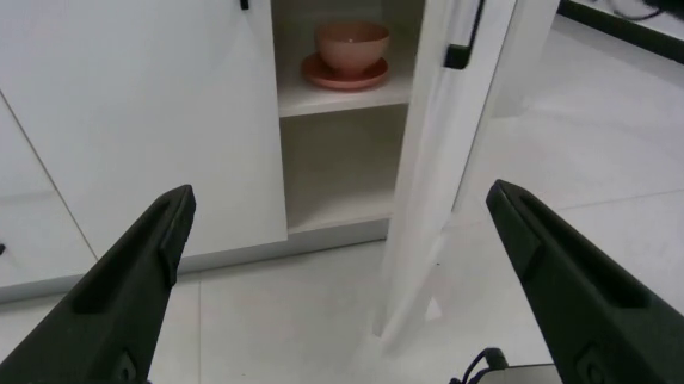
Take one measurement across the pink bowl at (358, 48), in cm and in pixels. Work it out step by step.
Real size: about 12.6 cm
Edge pixels: (316, 48), (386, 48)
Size in pixels = 386 - 316 = 70 px
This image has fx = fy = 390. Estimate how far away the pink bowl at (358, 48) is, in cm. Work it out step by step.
Depth = focal length * real size / size in pixels = 390 * 12.6 / 70 = 70.2 cm
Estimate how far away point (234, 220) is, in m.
0.759
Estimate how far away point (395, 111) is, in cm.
111.8
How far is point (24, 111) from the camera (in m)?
0.554
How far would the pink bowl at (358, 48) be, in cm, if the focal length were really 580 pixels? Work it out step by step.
Depth = focal length * real size / size in pixels = 580 * 12.6 / 70 = 104.4 cm
